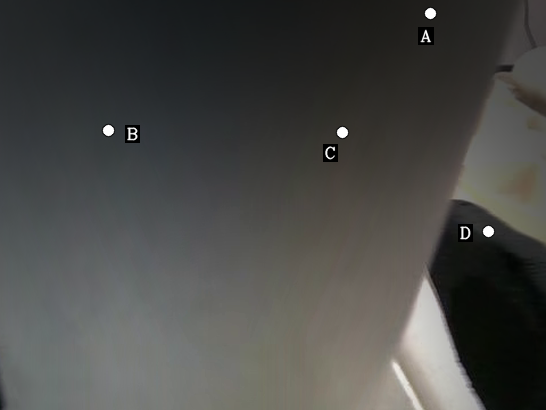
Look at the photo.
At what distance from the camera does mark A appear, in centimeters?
4.7 cm
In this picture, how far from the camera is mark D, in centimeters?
7.6 cm
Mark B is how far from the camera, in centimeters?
4.7 cm
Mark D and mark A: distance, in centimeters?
4.2 cm
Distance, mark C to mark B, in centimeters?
2.5 cm
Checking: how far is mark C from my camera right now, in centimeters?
4.8 cm
